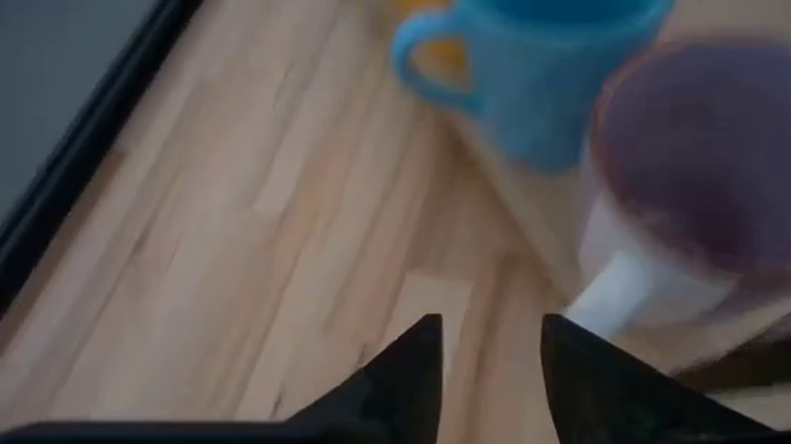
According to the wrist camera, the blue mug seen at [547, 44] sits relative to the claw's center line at 7.2 centimetres up.
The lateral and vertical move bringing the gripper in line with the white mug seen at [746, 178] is 10.5 centimetres right and 2.4 centimetres up.
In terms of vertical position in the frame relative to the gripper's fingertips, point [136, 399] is further down.
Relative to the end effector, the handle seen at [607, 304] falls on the right.
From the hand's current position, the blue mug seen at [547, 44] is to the right.
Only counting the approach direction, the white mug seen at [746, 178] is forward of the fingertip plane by 8.6 centimetres.
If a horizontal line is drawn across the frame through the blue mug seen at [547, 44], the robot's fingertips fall below it.
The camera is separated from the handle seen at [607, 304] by 14.1 centimetres.
